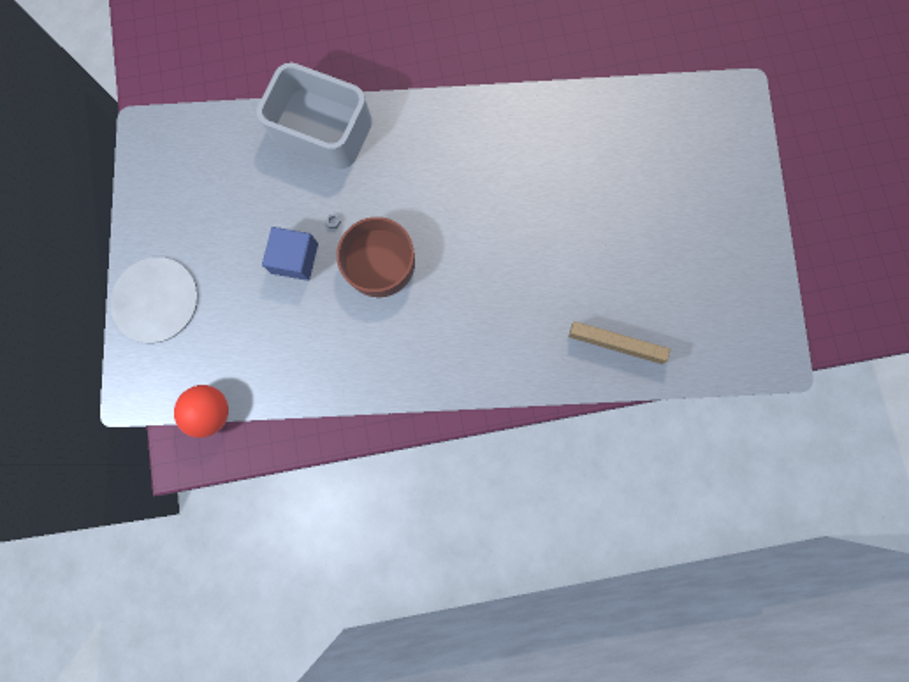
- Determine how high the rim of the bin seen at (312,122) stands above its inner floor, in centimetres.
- 5.0 cm
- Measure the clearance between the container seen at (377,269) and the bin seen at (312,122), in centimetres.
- 7.1 cm
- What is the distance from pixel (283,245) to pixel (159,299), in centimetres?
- 14.4 cm
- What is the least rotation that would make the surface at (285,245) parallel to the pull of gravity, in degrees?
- 90 degrees
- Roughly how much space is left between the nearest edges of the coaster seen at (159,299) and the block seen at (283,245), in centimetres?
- 7.6 cm
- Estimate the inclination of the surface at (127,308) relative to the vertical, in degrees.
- 90 degrees
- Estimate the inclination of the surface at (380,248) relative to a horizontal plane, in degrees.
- 0 degrees
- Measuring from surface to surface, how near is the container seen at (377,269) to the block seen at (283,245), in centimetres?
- 2.8 cm
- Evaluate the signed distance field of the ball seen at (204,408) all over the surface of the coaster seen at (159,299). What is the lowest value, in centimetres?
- 6.3 cm
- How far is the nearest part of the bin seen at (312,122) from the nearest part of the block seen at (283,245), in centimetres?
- 8.2 cm
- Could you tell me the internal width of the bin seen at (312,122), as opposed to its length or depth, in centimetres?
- 6.0 cm
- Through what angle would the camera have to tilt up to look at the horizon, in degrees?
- 81 degrees
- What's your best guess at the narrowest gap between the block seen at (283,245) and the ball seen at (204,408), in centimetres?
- 12.2 cm
